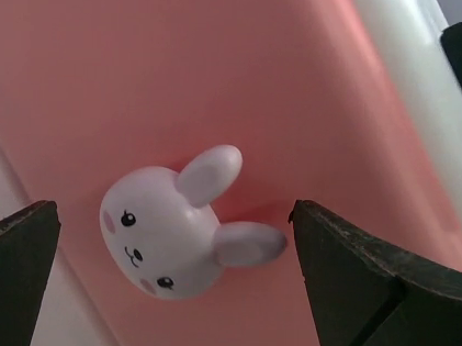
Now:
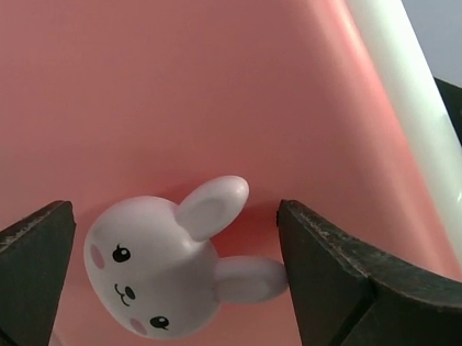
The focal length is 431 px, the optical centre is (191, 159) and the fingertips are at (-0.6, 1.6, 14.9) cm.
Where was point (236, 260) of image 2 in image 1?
[236, 225]
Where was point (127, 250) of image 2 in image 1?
[133, 216]
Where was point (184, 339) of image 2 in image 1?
[191, 299]
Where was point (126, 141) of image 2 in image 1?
[136, 120]
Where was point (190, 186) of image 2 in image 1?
[192, 156]
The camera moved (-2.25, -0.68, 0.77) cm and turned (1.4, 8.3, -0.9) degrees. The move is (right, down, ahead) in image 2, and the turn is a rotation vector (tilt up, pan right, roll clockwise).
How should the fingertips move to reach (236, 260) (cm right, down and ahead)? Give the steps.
In image 1: (236, 225)
Lens distortion: small
Without the rotation = (236, 225) rotated by (-1.4, -8.3, 0.9) degrees = (172, 236)
Shift in x = 172 - 236 = -64 px
Pixels from centre = 172 - 191 = -19 px
Depth = (focal length · move right - pixels from centre · move ahead) / shift = (431 · (-2.25) - (-19) · 0.77) / (-64) = (-969.75 - (-14.63)) / (-64) = -955.12 / (-64) = 14.9 cm
Right of the camera = (x - centre x) · depth / focal length = (236 - 191) · 14.9 / 431 = 1.6 cm
Down from the camera = (y - centre y) · depth / focal length = (260 - 159) · 14.9 / 431 = 3.5 cm
Offset = (right, down, depth) - fingertips = (1.6, 3.5, 14.9) - (-0.6, 1.6, 14.9) = (2.2, 1.9, 0.0) cm
Between the fingers? maybe
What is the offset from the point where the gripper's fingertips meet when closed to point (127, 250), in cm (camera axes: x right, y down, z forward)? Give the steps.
In image 1: (133, 216)
Lens distortion: small
Without the rotation = (133, 216) rotated by (-1.4, -8.3, 0.9) degrees = (66, 227)
Shift in x = 66 - 127 = -61 px
Pixels from centre = 66 - 191 = -125 px
Depth = (focal length · move right - pixels from centre · move ahead) / shift = (431 · (-2.25) - (-125) · 0.77) / (-61) = (-969.75 - (-96.25)) / (-61) = -873.5 / (-61) = 14.3 cm
Right of the camera = (x - centre x) · depth / focal length = (127 - 191) · 14.3 / 431 = -2.1 cm
Down from the camera = (y - centre y) · depth / focal length = (250 - 159) · 14.3 / 431 = 3.0 cm
Offset = (right, down, depth) - fingertips = (-2.1, 3.0, 14.3) - (-0.6, 1.6, 14.9) = (-1.5, 1.4, -0.6) cm
Between the fingers? yes
